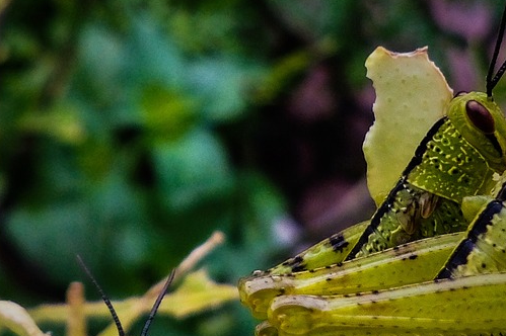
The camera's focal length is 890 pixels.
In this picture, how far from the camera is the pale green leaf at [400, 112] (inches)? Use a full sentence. The pale green leaf at [400, 112] appears at a camera distance of 3.1 in.
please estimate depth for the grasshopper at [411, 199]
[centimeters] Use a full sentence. In camera coordinates, the grasshopper at [411, 199] has a depth of 7.4 cm.
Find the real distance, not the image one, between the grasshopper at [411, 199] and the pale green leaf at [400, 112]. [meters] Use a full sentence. In the real scene, the grasshopper at [411, 199] and the pale green leaf at [400, 112] are separated by 0.009 m, point to point.
